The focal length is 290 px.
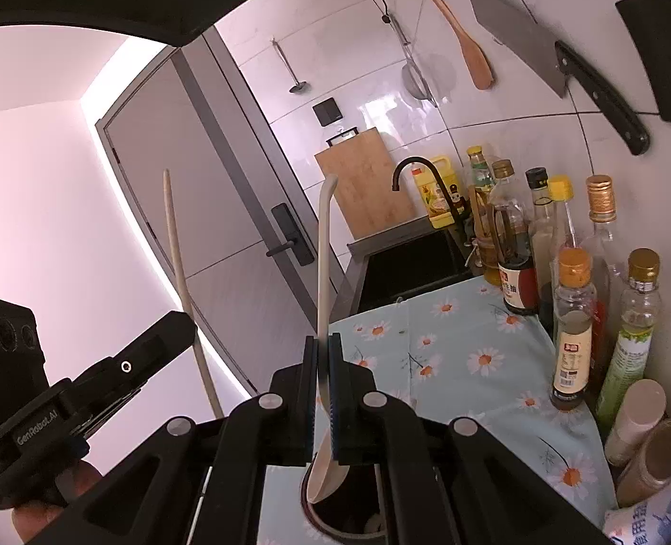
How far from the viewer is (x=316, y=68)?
0.886m

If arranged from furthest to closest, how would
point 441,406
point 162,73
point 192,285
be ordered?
point 192,285 → point 162,73 → point 441,406

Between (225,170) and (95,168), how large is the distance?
860 millimetres

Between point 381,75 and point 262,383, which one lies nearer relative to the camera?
point 381,75

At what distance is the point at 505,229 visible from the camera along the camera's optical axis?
41.3 cm

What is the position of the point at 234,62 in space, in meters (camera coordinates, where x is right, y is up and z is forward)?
(-0.401, 0.860, 0.917)

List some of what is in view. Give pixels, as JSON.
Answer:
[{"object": "spoon", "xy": [324, 299]}]

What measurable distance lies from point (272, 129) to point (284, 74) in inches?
9.13

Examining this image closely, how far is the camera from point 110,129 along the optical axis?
1118 mm

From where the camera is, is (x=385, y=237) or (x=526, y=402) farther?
(x=385, y=237)

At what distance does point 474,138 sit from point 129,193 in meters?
1.596

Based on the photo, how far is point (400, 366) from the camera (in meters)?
0.490

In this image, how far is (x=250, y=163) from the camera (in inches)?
43.80

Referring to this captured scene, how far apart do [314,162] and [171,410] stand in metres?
1.405

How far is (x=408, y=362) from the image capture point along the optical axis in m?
0.490

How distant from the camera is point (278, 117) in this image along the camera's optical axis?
1.002m

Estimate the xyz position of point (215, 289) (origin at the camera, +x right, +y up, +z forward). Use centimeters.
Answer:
(-62.2, -8.8, 143.0)

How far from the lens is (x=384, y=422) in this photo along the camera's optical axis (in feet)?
0.231
